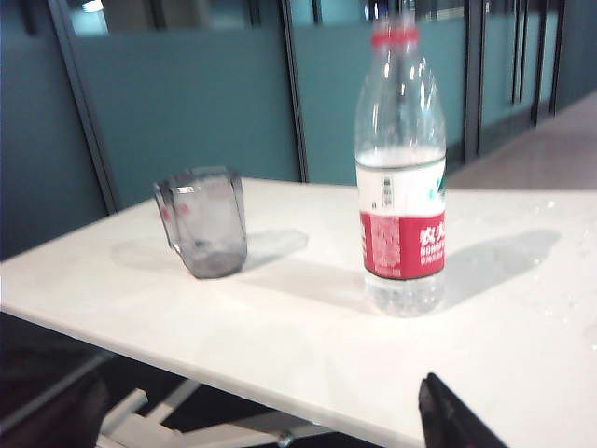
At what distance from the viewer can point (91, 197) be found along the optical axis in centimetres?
143.0

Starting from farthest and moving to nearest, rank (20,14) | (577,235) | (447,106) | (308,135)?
1. (447,106)
2. (308,135)
3. (20,14)
4. (577,235)

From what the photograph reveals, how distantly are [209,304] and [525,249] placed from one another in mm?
320

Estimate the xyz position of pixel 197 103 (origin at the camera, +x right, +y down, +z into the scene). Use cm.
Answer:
(-41.1, -46.1, 164.2)

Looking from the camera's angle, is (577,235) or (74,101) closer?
(577,235)

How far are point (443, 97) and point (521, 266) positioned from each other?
9.525ft

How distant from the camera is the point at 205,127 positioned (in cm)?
168.7

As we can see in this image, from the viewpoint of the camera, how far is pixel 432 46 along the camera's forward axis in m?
2.818

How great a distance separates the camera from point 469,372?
0.281 m

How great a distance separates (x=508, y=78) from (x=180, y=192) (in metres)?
4.025

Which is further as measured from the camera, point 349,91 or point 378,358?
point 349,91

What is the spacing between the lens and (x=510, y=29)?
11.716 feet

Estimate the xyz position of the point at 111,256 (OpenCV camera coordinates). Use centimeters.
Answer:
(-24.3, 4.2, 53.7)

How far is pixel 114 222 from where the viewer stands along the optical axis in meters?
0.664

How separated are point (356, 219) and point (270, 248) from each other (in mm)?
128

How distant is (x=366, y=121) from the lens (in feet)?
1.005

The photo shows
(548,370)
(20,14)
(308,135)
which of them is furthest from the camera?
(308,135)

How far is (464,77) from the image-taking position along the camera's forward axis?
3.190m

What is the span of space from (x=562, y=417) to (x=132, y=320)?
33.8cm

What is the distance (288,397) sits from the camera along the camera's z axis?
0.281 meters

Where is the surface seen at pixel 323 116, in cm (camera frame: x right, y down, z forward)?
(9.9, -54.3, 216.3)

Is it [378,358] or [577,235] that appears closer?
[378,358]

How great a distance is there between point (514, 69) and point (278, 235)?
397.8 cm
